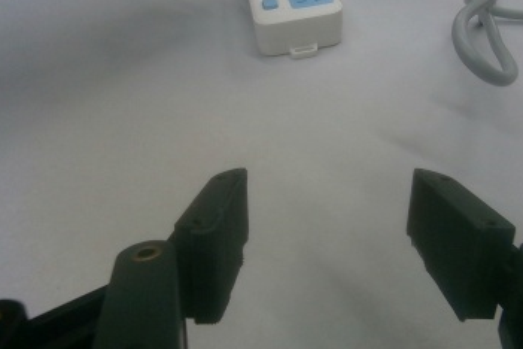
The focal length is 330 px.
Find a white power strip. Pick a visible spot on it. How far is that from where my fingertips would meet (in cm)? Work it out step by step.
Where the fingertips would meet: at (326, 188), depth ≈ 11.2 cm
White power strip: at (297, 17), depth ≈ 24.4 cm
Ahead = object depth − fingertip depth = 24.4 − 11.2 = 13.2 cm
Right of the fingertips ≈ -1.1 cm
Down from the fingertips ≈ -12.2 cm
Total distance = √(ahead² + right² + down²) = √(13.2² + (-1.1)² + (-12.2)²) = 18.0 cm
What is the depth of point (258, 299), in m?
0.15
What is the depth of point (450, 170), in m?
0.18
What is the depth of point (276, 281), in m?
0.15
